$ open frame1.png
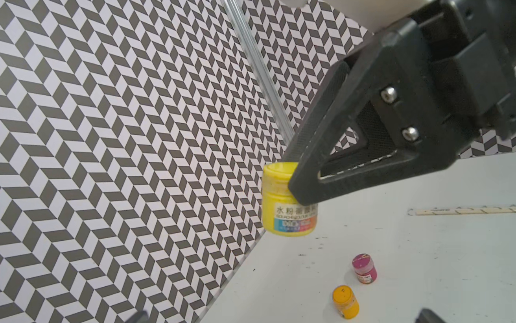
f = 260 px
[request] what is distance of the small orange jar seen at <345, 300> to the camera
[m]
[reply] Somewhere near 0.384m.
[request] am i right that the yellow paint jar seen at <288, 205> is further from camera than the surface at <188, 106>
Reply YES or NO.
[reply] NO
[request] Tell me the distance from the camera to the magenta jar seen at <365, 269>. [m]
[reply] About 0.416m.
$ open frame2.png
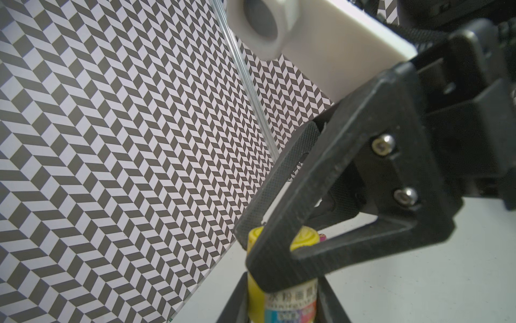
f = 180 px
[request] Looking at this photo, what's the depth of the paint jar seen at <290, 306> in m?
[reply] It's 0.069m away.
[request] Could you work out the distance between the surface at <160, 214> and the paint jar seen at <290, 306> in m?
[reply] They're about 0.493m apart.
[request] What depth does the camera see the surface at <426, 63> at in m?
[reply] Around 0.066m.
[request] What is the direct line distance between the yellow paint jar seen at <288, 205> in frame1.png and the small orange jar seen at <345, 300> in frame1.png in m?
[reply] About 0.315m.
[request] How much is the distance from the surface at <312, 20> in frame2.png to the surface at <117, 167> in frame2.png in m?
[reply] It's about 0.484m.
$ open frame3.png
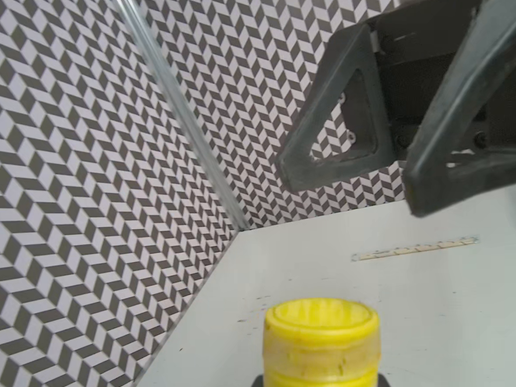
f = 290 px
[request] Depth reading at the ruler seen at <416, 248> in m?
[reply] 0.482m.
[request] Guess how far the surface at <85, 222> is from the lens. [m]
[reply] The depth is 0.543m.
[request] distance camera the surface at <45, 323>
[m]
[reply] About 0.462m from the camera.
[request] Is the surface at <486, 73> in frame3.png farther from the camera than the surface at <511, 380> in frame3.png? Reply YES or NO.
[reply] NO
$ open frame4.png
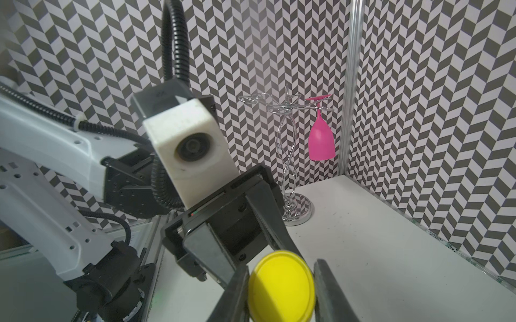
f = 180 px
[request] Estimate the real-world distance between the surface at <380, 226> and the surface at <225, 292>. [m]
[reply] The distance is about 0.611m.
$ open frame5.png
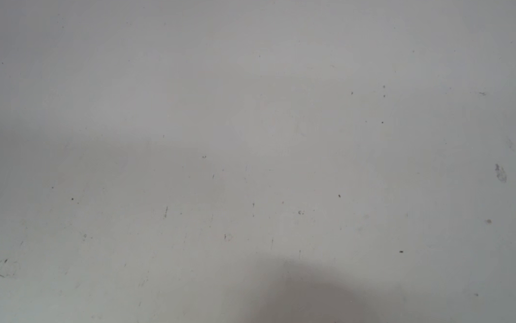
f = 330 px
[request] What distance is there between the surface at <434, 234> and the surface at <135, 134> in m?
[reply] They're about 0.179m apart.
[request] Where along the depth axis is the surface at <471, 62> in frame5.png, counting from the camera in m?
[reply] Approximately 0.258m.
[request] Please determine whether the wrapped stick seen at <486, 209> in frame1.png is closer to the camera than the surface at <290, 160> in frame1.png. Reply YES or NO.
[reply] NO
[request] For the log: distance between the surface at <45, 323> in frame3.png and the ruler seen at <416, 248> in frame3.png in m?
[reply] I'd say 0.586m.
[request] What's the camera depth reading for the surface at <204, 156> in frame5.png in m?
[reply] Its depth is about 0.201m.
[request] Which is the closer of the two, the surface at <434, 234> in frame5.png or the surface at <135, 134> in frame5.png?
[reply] That's the surface at <434, 234> in frame5.png.
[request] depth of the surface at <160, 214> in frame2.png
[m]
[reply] It's 0.460m away.
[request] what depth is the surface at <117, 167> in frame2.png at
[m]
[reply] It's about 0.397m away.
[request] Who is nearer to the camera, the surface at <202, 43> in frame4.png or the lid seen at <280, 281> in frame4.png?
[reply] The lid seen at <280, 281> in frame4.png is closer to the camera.
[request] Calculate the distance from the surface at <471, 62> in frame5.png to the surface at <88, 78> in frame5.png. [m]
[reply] They're about 0.269m apart.
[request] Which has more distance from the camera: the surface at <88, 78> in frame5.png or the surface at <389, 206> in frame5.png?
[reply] The surface at <88, 78> in frame5.png is farther.
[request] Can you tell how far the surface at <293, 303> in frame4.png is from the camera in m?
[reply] Approximately 0.076m.
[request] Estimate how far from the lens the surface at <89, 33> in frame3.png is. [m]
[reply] 0.628m from the camera.
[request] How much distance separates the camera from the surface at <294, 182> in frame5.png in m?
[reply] Estimated at 0.192m.
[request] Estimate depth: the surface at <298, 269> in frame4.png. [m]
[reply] About 0.082m.
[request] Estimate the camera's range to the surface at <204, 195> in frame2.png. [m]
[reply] The surface at <204, 195> in frame2.png sits about 0.560m away.
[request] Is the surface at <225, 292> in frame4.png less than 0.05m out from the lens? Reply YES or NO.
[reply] NO
